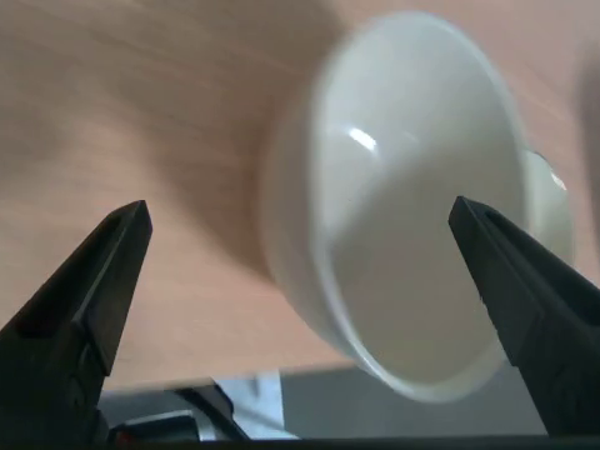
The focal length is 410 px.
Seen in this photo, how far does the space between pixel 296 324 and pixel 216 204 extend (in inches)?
2.78

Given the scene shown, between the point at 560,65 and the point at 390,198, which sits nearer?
the point at 390,198

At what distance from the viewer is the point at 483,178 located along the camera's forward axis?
208mm

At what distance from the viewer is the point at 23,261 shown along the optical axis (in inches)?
4.90

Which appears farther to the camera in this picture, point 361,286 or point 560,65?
point 560,65

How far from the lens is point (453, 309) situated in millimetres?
192

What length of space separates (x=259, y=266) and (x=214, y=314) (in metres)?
0.030

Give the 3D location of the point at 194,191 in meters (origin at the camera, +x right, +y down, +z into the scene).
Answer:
(-0.044, -0.014, 0.167)

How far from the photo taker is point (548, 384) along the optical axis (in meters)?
0.085

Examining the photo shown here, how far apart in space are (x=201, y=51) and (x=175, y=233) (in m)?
0.079

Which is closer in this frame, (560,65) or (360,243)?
(360,243)

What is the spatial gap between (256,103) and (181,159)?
0.049m

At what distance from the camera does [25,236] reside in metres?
0.126

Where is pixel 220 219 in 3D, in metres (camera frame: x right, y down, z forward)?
(-0.034, -0.003, 0.174)

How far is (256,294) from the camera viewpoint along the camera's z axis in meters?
0.183

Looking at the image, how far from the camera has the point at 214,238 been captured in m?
0.171

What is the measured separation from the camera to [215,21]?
0.587 feet

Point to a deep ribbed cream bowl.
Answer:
(411, 250)
